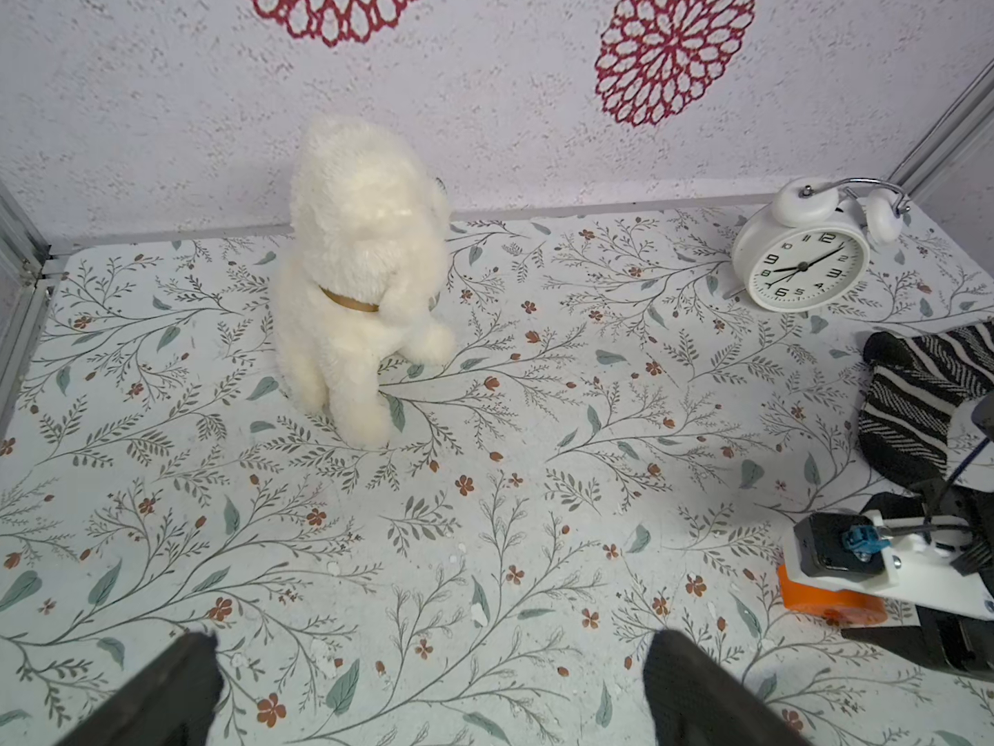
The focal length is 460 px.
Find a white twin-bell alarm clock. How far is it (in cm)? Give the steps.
Position in the image: (803, 241)
Edges: (778, 192), (859, 279)
Apparent span = sqrt((859 - 778)**2 + (279 - 192)**2) = 119 px
Real span ~ 11.7 cm
Distance = focal length * real span / apparent span = 460 * 11.7 / 119 = 45.2 cm
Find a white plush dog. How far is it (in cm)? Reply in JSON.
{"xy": [362, 270], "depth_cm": 29.3}
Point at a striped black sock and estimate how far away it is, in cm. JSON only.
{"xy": [937, 370], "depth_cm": 48.7}
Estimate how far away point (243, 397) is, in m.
0.430
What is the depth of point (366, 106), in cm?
48.2
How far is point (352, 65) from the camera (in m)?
0.449
